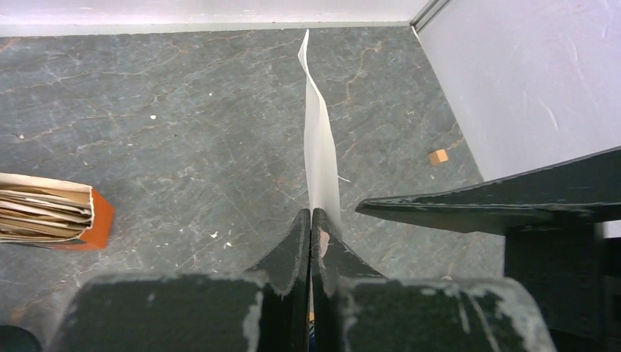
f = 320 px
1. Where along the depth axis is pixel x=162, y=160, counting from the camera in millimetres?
about 469 millimeters
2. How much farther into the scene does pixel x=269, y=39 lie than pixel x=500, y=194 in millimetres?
about 489 millimeters
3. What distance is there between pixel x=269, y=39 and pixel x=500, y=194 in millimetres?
about 581 millimeters
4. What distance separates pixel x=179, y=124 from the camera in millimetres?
about 494 millimeters
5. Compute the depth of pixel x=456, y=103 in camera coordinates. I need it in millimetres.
about 772 millimeters
